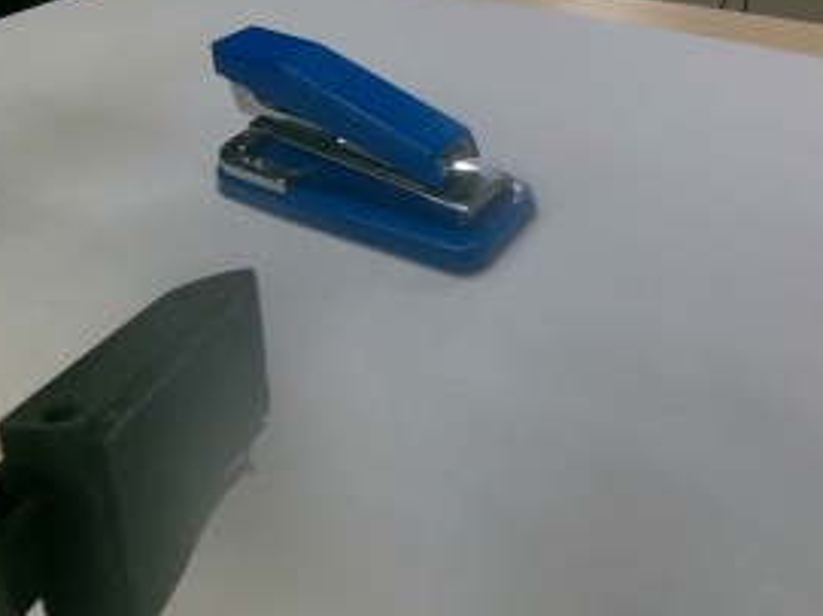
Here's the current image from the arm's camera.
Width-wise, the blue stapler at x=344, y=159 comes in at 5.9 centimetres.
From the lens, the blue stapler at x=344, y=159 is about 24.5 centimetres away.
